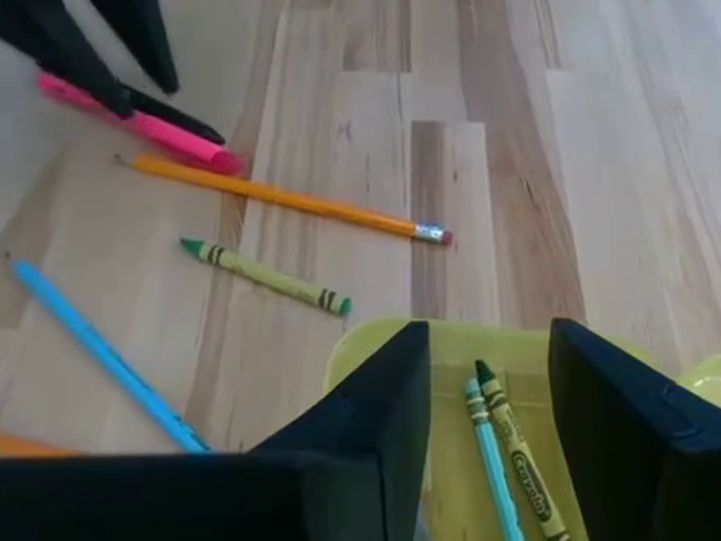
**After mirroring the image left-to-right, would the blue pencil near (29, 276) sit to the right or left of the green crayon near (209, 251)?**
right

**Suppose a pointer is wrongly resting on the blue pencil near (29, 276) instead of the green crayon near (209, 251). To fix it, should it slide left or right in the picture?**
right

